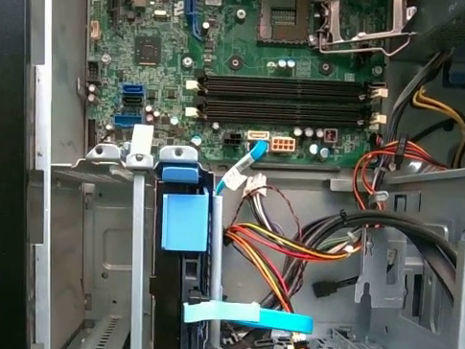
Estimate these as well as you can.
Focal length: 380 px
Does the small chip seen at column 148, row 46 have a width larger than 10 millimetres? Answer yes or no.
Yes.
depth of the small chip seen at column 148, row 46
A rough figure will do. Don't use digits.
Three hundred three millimetres.
What is the depth value of the motherboard seen at column 226, row 70? A rough figure will do. Don't use digits.
Three hundred seven millimetres.
